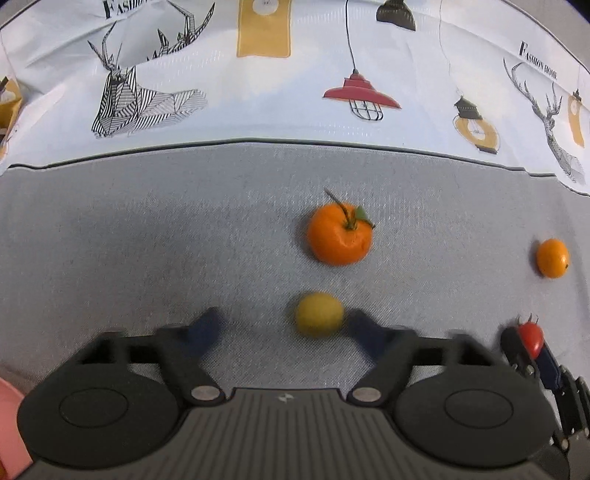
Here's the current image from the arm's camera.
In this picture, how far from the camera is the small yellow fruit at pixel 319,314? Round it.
14 centimeters

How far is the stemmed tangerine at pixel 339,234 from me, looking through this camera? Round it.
15 centimeters

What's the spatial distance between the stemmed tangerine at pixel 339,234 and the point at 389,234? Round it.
5 centimeters

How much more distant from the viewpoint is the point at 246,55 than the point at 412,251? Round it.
6 centimeters

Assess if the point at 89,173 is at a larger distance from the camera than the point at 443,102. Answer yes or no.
no

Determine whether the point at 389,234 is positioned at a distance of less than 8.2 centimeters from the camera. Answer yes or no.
no

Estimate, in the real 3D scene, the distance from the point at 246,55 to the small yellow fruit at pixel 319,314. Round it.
27 centimeters

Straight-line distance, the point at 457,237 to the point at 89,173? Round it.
31 centimeters

